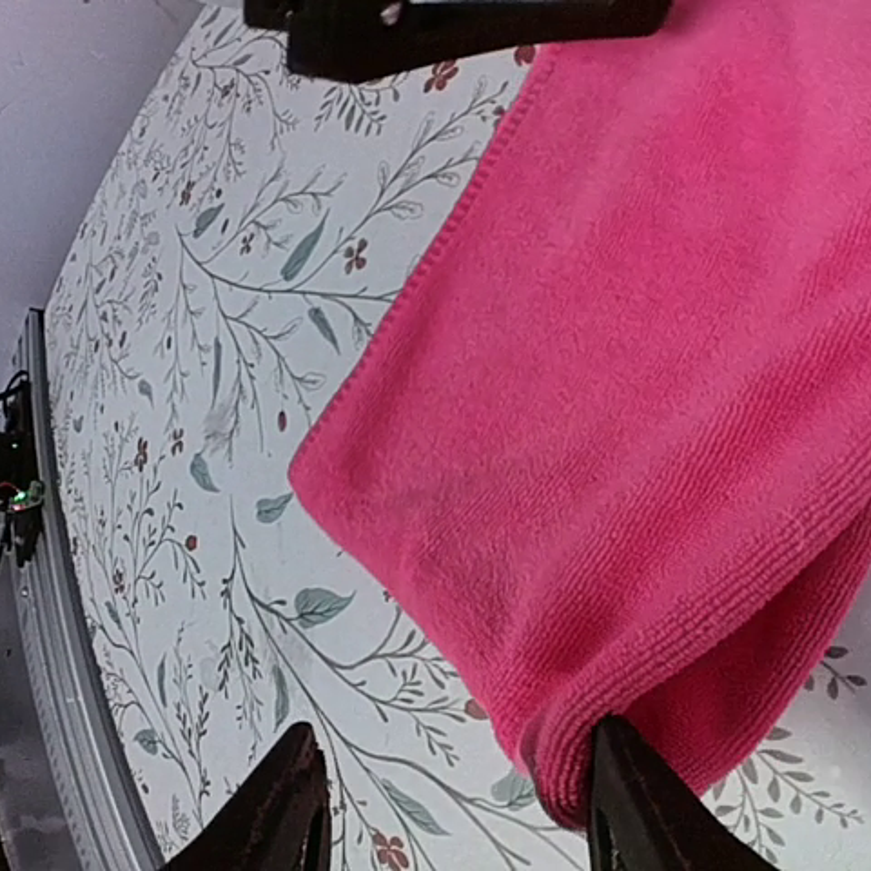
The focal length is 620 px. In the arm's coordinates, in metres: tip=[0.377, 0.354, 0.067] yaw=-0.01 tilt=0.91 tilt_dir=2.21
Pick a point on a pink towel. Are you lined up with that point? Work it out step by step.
Pink towel: at (617, 443)
Spot straight below the gripper: (556, 709)
Offset right in the image ≈ 0.010 m
Offset up in the image ≈ 0.058 m
Image right, in the arm's axes = (cos(yaw), sin(yaw)) = (cos(-0.01), sin(-0.01)) = (1.000, -0.010)
Image up, in the arm's axes = (-sin(yaw), cos(yaw)) = (0.010, 1.000)
Move = offset right × image right + offset up × image up = 0.010 × (1.000, -0.010) + 0.058 × (0.010, 1.000) = (0.011, 0.058) m
Goal = tip + move = (0.377, 0.354) + (0.011, 0.058) = (0.388, 0.412) m
Distance to move = √(0.011² + 0.058²) = 0.059 m
Lined up (within 0.02 m)? 0.059 ≥ 0.02, so no
